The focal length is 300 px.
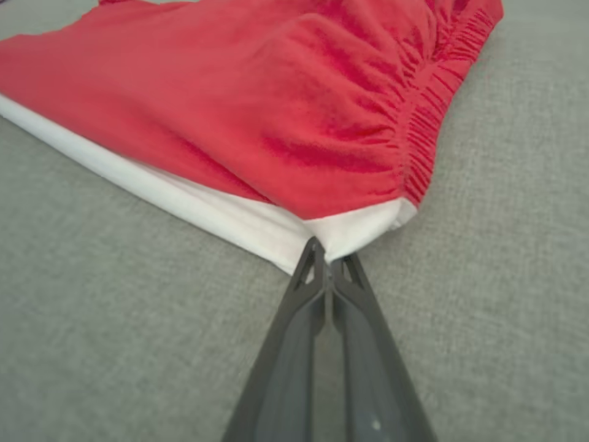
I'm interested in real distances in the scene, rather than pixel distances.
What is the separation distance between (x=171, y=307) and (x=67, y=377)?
0.040m

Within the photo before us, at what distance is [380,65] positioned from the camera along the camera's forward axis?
0.141 metres

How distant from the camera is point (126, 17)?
241 mm

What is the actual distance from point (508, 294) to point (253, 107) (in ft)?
0.416

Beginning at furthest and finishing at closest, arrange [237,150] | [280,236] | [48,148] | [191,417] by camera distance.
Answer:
[48,148], [237,150], [280,236], [191,417]

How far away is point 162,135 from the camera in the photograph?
150 millimetres

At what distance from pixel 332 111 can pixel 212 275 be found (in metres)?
0.080

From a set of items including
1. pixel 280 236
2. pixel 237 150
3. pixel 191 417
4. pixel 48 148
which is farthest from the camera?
pixel 48 148

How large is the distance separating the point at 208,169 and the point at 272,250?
0.166ft

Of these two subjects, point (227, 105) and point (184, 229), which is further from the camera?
point (227, 105)

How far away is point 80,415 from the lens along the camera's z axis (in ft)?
0.320

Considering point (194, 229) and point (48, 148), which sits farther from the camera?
point (48, 148)

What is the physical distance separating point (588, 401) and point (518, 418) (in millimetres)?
21

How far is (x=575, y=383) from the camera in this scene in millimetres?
78

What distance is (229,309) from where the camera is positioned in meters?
0.106

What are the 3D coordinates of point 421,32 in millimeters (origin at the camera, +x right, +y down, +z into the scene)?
(65, -96, 148)

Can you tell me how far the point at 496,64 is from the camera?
15.8 cm

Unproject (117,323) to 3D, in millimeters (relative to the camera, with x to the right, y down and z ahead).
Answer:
(-62, 36, 110)

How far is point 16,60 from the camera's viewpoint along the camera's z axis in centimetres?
21.5

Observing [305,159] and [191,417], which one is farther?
[305,159]

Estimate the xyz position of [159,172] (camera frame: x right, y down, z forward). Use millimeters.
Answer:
(-62, -22, 143)

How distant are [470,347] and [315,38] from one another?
5.81 inches

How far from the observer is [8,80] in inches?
7.98
